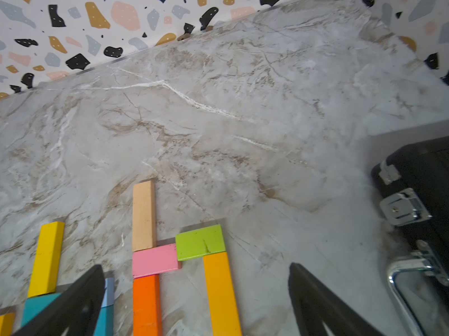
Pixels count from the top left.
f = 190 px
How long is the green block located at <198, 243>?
0.059 m
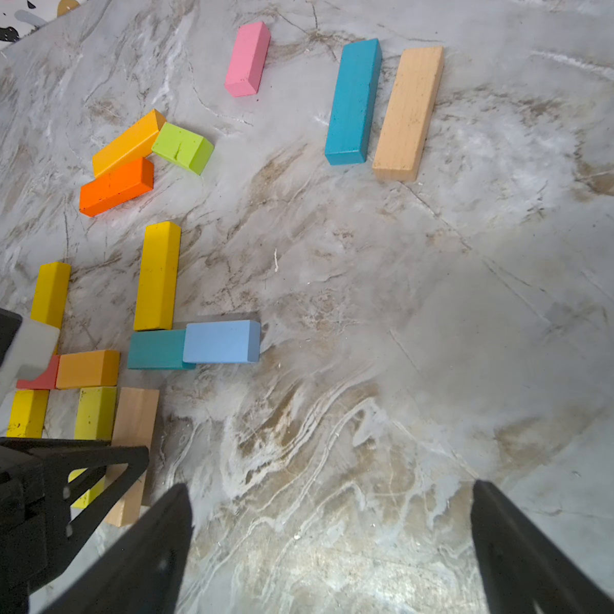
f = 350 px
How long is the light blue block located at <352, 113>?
0.094 m
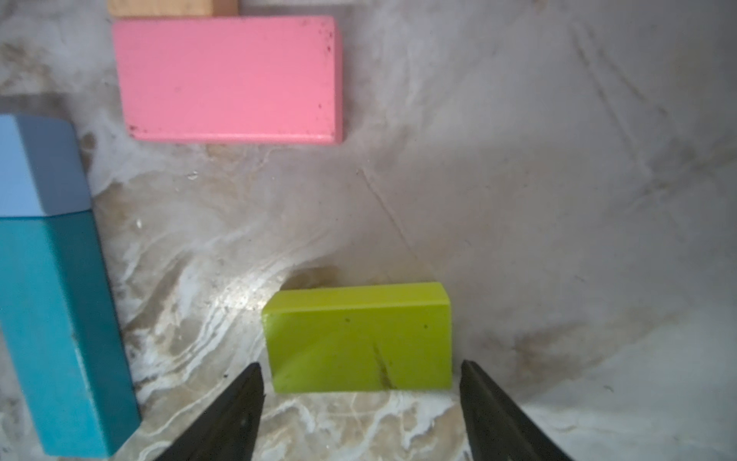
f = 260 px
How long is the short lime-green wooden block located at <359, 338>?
0.060 m
